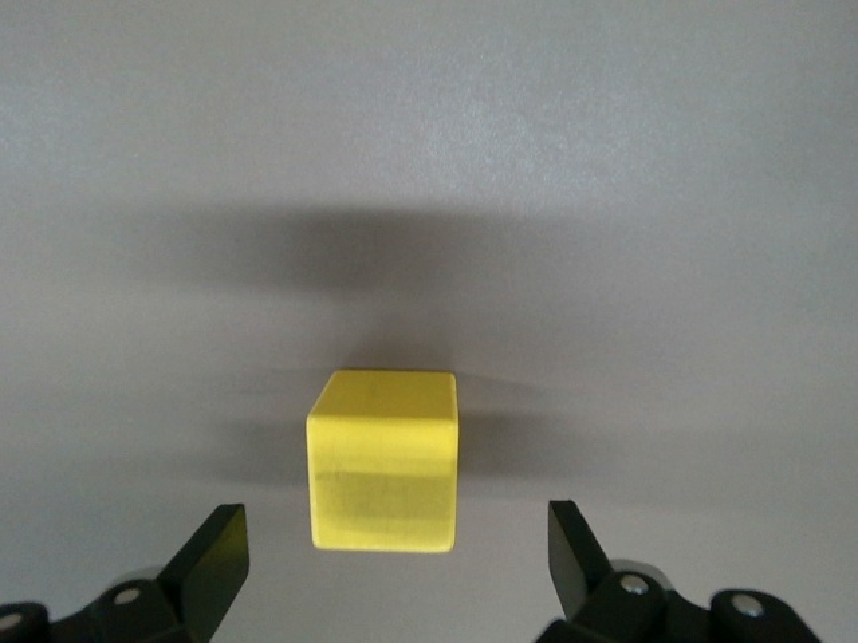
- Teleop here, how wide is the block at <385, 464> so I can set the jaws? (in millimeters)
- about 50 mm
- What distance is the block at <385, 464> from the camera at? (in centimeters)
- about 17.3 cm
